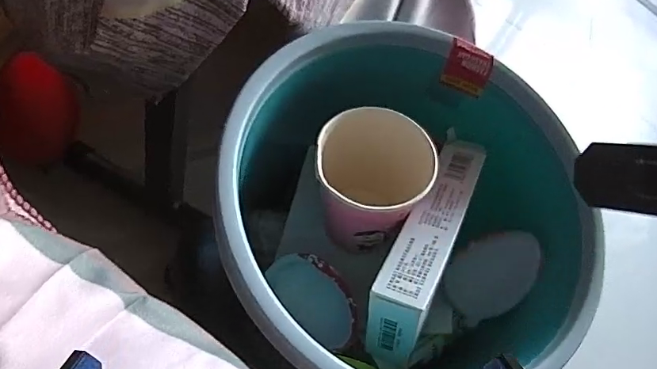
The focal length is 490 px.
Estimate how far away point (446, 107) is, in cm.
33.0
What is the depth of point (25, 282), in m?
0.132
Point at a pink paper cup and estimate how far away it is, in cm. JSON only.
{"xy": [373, 180], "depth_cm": 30.4}
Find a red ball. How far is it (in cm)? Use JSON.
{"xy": [34, 108], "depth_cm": 57.5}
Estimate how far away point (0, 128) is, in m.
0.584
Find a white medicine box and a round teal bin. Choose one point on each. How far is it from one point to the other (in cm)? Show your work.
White medicine box: at (422, 258), depth ≈ 26.7 cm
Round teal bin: at (555, 187), depth ≈ 28.7 cm
Difference across the image ≈ 11.1 cm
Depth difference = 28.7 - 26.7 = 2.0 cm
Straight-line distance = √(difference across the image² + depth difference²) = √(11.1² + 2.0²) = 11.3 cm
